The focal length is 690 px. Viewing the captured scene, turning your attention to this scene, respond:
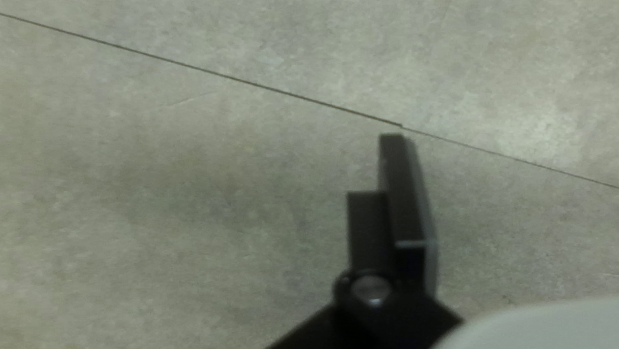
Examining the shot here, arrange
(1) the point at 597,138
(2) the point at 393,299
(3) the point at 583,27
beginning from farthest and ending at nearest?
(1) the point at 597,138, (3) the point at 583,27, (2) the point at 393,299

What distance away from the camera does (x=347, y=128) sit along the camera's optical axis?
27.8cm

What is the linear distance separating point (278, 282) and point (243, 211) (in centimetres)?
4.0

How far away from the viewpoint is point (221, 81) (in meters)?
0.268

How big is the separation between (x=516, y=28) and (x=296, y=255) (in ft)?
0.443

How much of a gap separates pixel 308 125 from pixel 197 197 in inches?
2.26

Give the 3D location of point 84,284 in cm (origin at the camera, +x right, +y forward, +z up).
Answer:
(-9.9, 31.4, -4.8)

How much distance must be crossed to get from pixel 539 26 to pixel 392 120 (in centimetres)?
6.8

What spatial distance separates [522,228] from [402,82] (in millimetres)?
91

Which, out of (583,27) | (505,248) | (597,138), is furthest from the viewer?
(505,248)

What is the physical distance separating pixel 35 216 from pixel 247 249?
0.089 m

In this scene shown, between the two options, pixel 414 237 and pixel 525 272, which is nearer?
pixel 414 237

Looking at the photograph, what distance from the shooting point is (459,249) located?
307mm

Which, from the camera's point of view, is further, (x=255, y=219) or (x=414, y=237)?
(x=255, y=219)

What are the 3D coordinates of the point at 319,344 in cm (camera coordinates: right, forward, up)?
(0.2, 10.4, -2.6)

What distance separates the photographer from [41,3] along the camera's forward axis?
25.3 centimetres

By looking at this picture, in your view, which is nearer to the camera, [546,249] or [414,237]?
[414,237]

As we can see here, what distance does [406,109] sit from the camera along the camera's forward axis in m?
0.273

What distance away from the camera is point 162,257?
30.8 centimetres

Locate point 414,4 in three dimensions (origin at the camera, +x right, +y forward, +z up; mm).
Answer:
(39, 252, 64)

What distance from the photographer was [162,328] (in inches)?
12.88

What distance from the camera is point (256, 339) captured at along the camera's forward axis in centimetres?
33.1

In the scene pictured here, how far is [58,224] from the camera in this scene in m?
0.299
